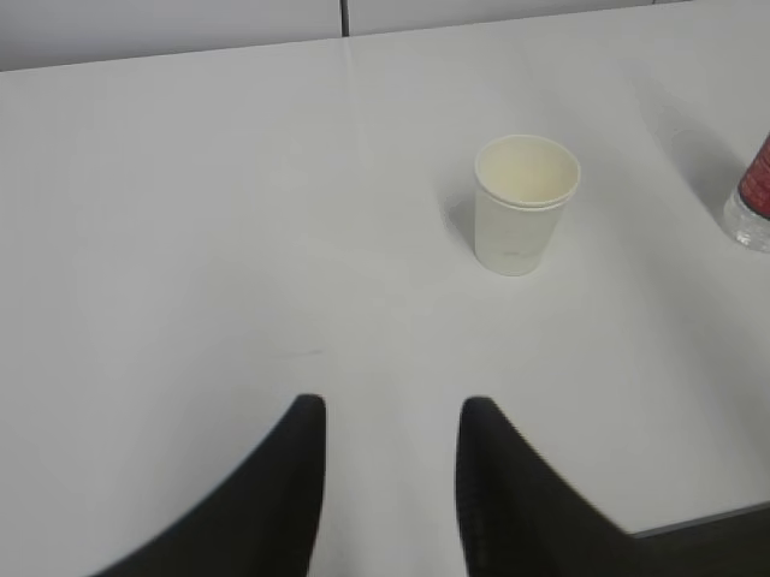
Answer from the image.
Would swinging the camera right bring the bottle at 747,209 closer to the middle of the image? yes
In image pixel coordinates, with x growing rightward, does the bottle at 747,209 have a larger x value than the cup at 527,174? yes
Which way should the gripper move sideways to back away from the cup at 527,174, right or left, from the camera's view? left
